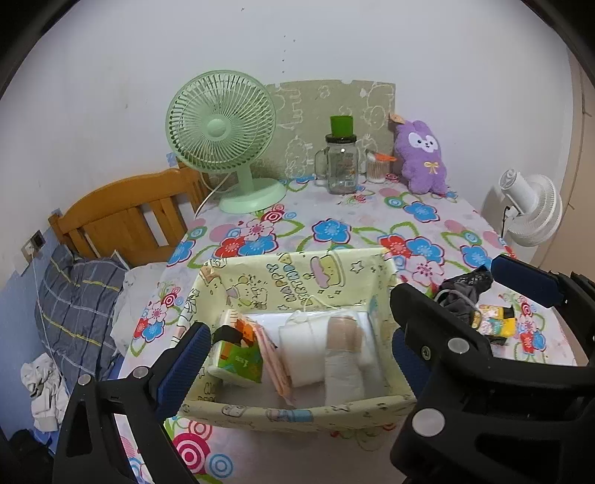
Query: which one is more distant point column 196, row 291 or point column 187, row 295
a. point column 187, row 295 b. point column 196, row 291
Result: a
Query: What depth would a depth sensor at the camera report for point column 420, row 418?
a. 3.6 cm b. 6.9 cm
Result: a
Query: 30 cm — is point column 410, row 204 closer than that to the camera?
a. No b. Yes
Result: a
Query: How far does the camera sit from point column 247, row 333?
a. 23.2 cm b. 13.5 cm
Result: a
